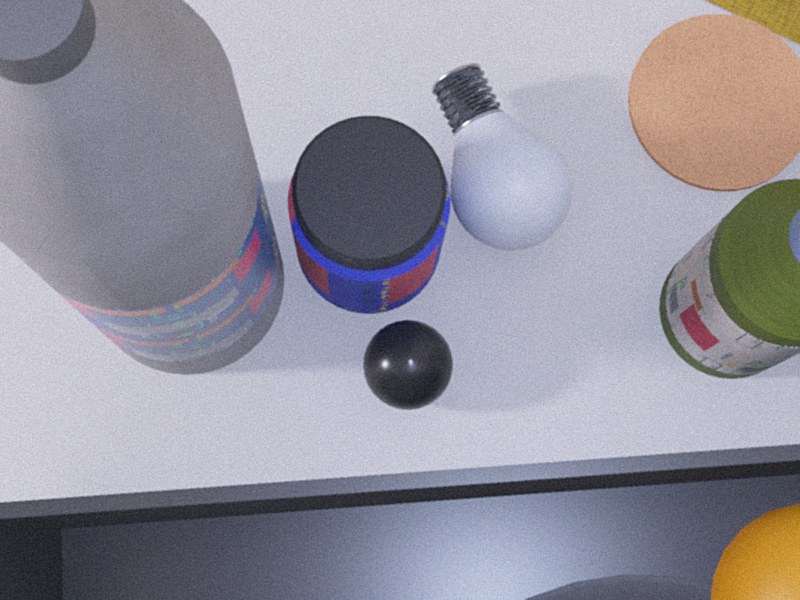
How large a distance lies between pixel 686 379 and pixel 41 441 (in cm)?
29.3

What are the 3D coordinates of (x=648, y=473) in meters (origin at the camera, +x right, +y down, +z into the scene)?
(0.093, 0.065, 0.502)

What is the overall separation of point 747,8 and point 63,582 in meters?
1.030

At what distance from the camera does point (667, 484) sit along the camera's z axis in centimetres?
60.2

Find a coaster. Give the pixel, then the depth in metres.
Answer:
[717,102], 0.637 metres

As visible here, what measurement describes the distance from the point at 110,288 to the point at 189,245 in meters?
0.033

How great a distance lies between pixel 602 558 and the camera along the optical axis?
59.5 cm

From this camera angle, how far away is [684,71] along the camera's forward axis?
640 millimetres

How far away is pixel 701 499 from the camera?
23.67 inches

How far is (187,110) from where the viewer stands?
369 millimetres

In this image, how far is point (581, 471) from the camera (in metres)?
0.486

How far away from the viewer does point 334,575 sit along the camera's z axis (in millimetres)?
591

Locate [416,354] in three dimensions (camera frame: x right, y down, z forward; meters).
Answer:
(0.007, 0.023, 0.574)

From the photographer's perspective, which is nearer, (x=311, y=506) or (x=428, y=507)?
(x=311, y=506)

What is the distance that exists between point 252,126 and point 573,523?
0.236 meters

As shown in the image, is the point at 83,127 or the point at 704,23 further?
the point at 704,23

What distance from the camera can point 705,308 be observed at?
0.547 meters

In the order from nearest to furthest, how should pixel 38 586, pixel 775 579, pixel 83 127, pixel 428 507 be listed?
pixel 83 127
pixel 775 579
pixel 38 586
pixel 428 507

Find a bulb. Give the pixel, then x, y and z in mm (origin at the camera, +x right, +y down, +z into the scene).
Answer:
(500,167), at (43, -57, 576)
